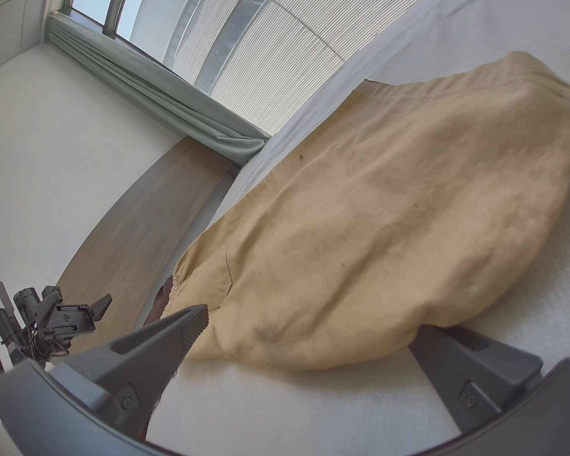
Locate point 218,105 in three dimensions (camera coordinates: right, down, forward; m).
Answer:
(-0.412, -0.723, 1.007)

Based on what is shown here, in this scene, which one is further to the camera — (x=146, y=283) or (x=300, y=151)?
(x=146, y=283)

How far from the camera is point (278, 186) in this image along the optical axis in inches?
10.23

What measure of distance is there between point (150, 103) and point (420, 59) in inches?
56.92

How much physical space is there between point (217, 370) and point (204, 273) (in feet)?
0.414

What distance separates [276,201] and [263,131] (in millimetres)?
1121

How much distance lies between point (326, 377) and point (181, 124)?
4.526ft

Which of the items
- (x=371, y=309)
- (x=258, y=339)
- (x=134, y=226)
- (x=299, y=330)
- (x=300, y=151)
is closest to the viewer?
(x=371, y=309)

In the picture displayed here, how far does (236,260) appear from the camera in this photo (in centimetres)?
21.7

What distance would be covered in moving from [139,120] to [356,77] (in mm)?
1413

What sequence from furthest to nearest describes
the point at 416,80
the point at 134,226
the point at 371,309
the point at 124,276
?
the point at 134,226
the point at 124,276
the point at 416,80
the point at 371,309

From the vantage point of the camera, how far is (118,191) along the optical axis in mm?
852

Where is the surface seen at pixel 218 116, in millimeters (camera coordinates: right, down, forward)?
(-417, -677, 1050)

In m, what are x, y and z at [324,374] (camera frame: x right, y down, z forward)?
(0.018, 0.070, 0.080)

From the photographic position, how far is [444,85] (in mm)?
84

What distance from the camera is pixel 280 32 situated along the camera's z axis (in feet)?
2.445

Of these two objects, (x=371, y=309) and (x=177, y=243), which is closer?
(x=371, y=309)

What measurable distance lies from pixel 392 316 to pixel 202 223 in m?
1.122

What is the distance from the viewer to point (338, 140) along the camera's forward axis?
19.2cm

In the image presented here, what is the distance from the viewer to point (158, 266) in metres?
0.838

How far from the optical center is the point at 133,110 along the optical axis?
101.7cm

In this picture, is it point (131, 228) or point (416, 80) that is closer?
point (416, 80)

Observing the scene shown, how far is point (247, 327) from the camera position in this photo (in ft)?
0.412
